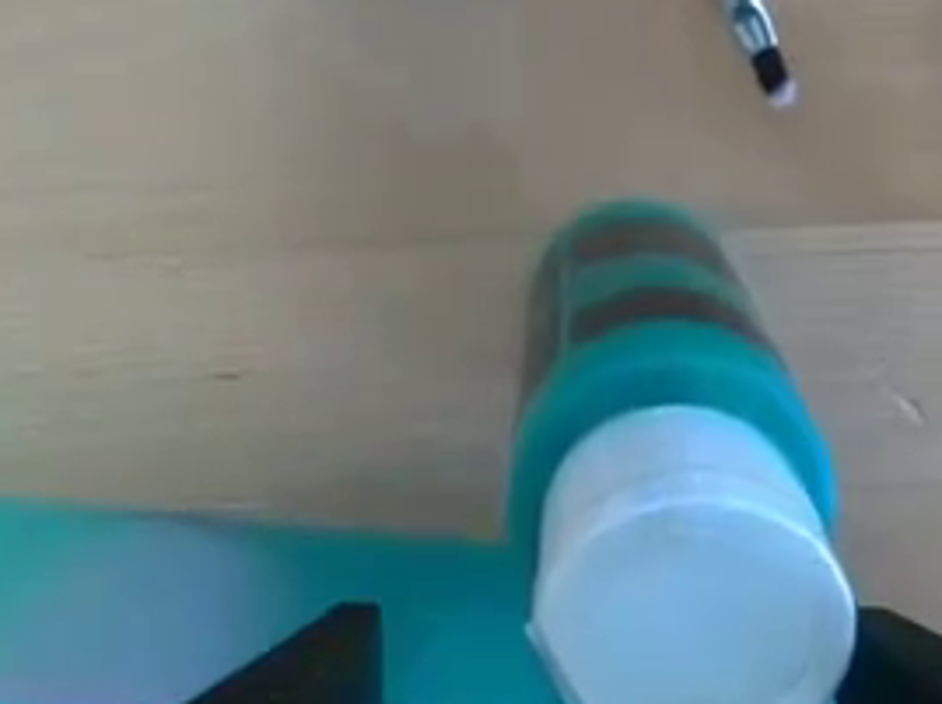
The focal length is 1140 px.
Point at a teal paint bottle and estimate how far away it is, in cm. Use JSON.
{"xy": [674, 464], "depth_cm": 9.2}
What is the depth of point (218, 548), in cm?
19.1
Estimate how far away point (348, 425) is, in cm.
19.5
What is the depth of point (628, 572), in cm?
9.2
